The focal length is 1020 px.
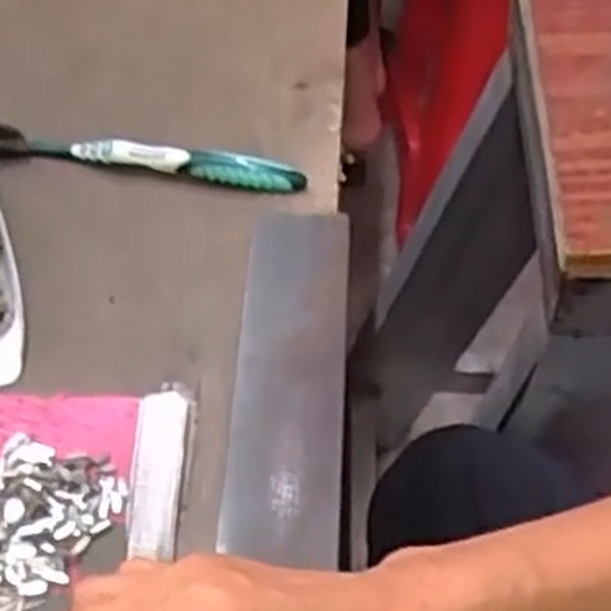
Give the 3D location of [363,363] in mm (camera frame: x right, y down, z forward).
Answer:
(62, 64, 1120)

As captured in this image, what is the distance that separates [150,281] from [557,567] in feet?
0.818

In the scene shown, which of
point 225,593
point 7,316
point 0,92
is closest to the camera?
point 225,593

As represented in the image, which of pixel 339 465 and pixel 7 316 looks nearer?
pixel 339 465

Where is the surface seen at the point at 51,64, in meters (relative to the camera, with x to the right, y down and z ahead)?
(-0.162, -0.152, 0.655)

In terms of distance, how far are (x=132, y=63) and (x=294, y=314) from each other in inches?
9.83

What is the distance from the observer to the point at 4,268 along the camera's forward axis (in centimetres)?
49.3

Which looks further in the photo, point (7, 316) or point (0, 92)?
point (0, 92)

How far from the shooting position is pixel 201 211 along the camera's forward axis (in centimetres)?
54.4

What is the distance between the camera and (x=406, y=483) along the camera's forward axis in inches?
26.10

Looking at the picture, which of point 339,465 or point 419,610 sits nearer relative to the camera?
point 419,610

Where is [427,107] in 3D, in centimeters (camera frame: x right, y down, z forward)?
(17.1, -28.0, 155.3)

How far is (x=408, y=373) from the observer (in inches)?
45.20

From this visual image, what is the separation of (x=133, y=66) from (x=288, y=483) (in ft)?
1.089

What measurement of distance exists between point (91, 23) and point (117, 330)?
27.1 centimetres

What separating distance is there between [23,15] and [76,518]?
0.398m

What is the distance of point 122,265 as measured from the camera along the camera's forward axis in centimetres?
51.9

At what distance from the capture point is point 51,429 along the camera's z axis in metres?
0.436

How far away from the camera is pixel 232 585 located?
32.4 cm

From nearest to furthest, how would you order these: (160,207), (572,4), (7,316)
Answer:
1. (7,316)
2. (160,207)
3. (572,4)

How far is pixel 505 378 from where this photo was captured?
69.3 centimetres

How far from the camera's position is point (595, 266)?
22.53 inches

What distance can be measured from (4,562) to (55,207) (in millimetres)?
220
